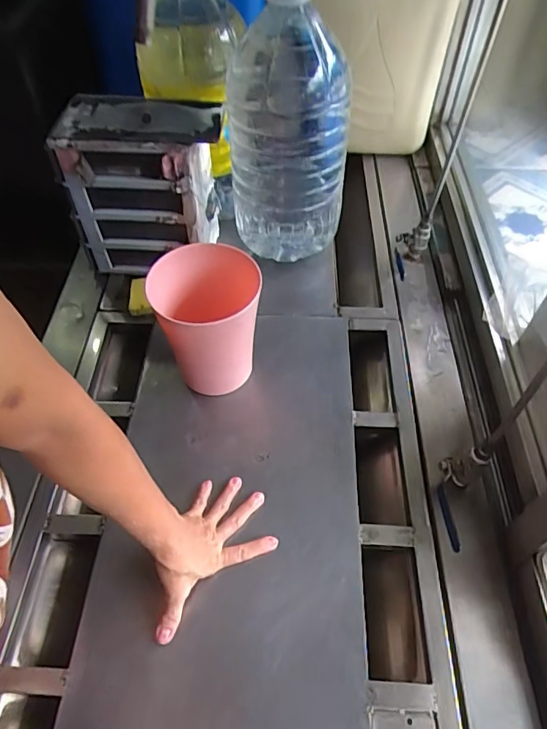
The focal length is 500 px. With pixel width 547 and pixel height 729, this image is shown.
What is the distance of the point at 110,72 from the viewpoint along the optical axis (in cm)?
96.0

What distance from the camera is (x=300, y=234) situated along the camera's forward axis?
3.317 feet

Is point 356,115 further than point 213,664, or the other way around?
point 356,115

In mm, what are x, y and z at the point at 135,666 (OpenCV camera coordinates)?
(-156, 342, 566)

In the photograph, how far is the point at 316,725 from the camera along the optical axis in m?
0.522

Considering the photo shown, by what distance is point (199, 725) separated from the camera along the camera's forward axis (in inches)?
21.18

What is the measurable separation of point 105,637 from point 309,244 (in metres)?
0.766

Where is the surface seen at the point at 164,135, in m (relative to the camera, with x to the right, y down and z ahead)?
(-0.160, -0.338, 0.736)

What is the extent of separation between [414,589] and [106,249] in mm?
735

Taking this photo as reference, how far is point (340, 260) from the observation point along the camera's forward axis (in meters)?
1.041

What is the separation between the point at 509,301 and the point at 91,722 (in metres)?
0.744

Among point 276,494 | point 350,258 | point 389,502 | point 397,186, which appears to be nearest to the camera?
point 276,494

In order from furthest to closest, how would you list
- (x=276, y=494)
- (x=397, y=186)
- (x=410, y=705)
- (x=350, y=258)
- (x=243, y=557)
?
(x=397, y=186) → (x=350, y=258) → (x=276, y=494) → (x=243, y=557) → (x=410, y=705)

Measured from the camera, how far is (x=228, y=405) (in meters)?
0.772

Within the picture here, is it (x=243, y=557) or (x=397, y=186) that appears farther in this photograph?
(x=397, y=186)

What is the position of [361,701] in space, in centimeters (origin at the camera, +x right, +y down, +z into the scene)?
(9.3, 35.6, 52.8)

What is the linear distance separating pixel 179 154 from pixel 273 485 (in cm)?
49.9

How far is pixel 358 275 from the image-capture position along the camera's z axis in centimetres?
101.2

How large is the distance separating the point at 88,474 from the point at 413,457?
0.469 metres

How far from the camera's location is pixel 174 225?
840mm

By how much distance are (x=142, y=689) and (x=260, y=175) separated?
0.723m

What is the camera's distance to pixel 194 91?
0.818 metres

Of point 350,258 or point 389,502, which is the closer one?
point 389,502
